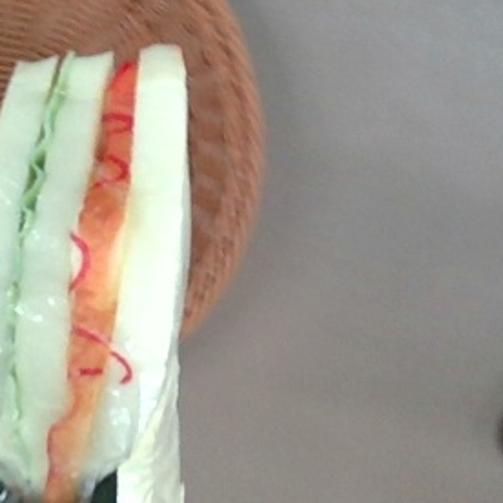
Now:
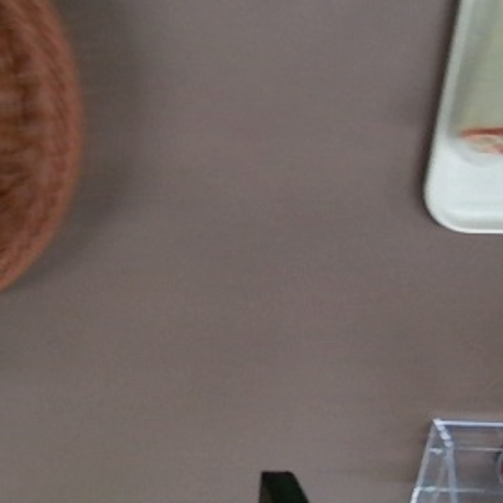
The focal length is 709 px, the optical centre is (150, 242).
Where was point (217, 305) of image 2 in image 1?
[266, 470]
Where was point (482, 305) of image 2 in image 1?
out of view
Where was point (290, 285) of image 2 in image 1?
[346, 474]
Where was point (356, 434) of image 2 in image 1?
out of view
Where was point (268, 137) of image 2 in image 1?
[387, 327]
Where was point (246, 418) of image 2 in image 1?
out of view
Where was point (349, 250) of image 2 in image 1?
[417, 459]
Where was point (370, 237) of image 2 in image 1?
[443, 454]
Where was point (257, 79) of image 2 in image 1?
[401, 269]
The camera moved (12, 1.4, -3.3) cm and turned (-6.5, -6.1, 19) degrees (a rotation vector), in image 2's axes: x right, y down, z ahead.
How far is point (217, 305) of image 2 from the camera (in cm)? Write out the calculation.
Same point in image 1: (266, 470)
Lens distortion: small
Without the rotation = (266, 470) rotated by (6.5, 6.1, -19) degrees = (395, 328)
Shift in x = 395 - 217 = 178 px
Pixels from centre = 395 - 150 = 245 px
Depth = (focal length * move right - pixels from centre * move ahead) / shift = (709 * 12 - 245 * (-3.3)) / 178 = (8508 - (-808.5)) / 178 = 9316.5 / 178 = 52.3 cm
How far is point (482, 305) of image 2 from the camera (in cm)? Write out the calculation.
Same point in image 1: out of view, so can't triangulate
Depth ~ 50.9 cm
